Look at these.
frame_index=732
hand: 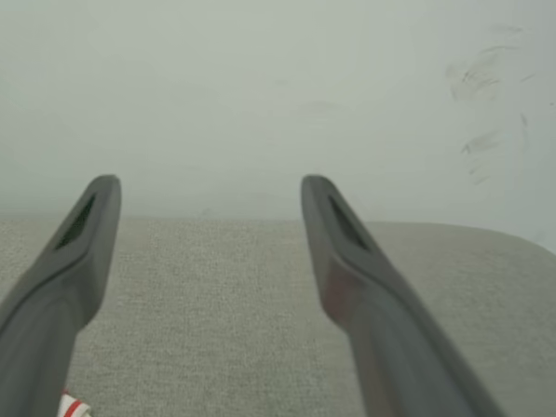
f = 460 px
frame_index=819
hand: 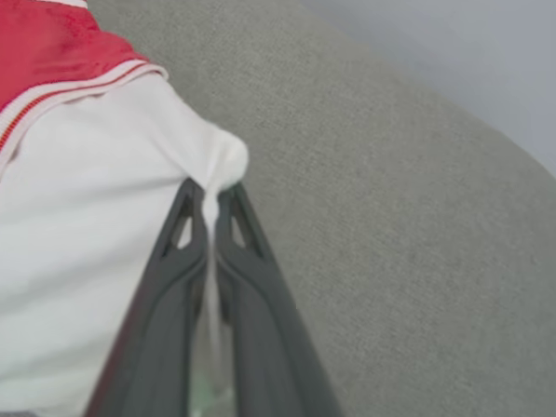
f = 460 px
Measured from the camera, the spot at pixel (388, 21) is 0.52 m away.
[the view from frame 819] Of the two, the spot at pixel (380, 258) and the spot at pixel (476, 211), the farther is the spot at pixel (476, 211).
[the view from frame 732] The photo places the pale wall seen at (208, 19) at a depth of 0.50 m.
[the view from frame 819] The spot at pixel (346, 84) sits 0.36 m from the camera.
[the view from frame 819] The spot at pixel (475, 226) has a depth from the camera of 0.37 m.
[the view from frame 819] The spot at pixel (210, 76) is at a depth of 0.31 m.
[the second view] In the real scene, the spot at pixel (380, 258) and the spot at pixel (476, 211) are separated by 0.10 m, point to point.
